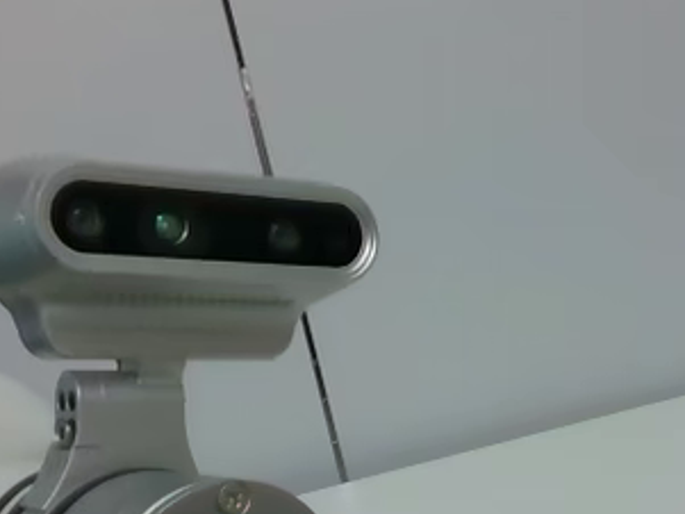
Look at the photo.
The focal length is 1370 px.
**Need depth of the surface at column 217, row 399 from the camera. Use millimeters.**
779 millimeters

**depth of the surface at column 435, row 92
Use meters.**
0.754 meters

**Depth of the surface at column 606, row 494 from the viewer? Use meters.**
0.669 meters

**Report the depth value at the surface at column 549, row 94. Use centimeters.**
75.8 centimeters

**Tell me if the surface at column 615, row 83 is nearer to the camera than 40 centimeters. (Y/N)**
N

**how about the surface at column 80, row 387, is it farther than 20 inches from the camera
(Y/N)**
N

